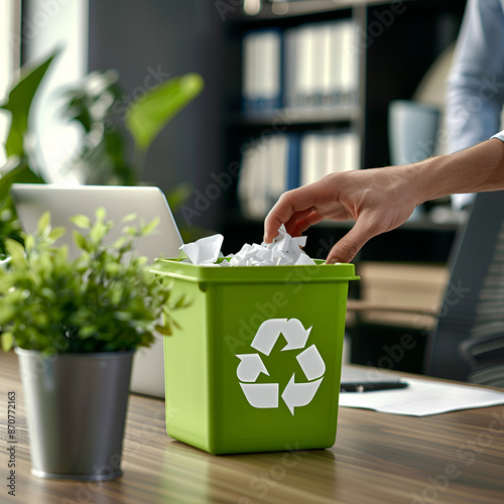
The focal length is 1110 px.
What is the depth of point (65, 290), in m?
0.870
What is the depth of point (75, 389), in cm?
89.3
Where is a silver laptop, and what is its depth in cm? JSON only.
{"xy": [116, 212], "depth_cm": 119.8}
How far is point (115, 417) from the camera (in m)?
0.914
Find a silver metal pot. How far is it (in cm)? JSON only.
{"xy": [76, 412], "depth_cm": 89.5}
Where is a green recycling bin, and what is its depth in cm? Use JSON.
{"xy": [256, 356], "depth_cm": 100.2}
